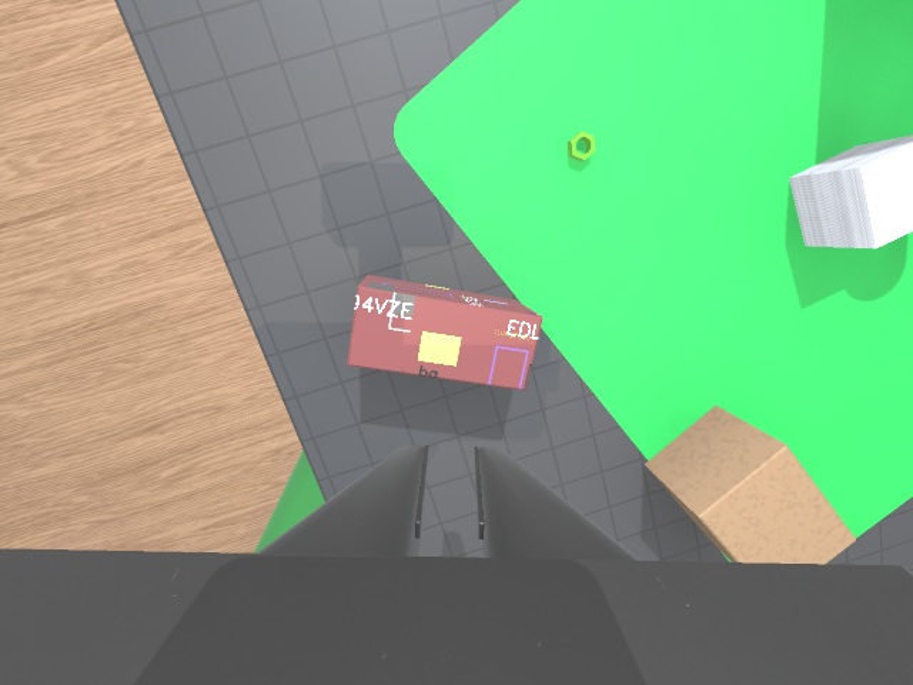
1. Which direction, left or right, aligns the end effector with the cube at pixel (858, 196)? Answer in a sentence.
The cube at pixel (858, 196) is positioned to the gripper's right.
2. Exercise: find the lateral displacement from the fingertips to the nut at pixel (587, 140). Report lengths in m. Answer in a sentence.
I need to move sideways to line up with the nut at pixel (587, 140), and the move is 0.055 m to the right.
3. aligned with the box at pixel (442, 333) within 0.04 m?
yes
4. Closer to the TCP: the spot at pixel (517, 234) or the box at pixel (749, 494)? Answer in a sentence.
Comparing distances from the fingertips to the spot at pixel (517, 234) and to the box at pixel (749, 494), the shorter one belongs to the spot at pixel (517, 234).
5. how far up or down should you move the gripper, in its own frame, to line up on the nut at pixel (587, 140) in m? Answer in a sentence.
Aligning the fingers with the nut at pixel (587, 140), as seen in the wrist camera, takes a vertical move of 0.082 m up.
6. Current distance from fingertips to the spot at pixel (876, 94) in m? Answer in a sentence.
The distance separating the spot at pixel (876, 94) from the fingertips is 0.243 m.
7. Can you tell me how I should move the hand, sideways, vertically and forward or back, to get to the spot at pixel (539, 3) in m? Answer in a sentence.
In the end effector's own frame, reaching the spot at pixel (539, 3) takes a move of 0.033 m to the right, 0.131 m up and 0.107 m forward.
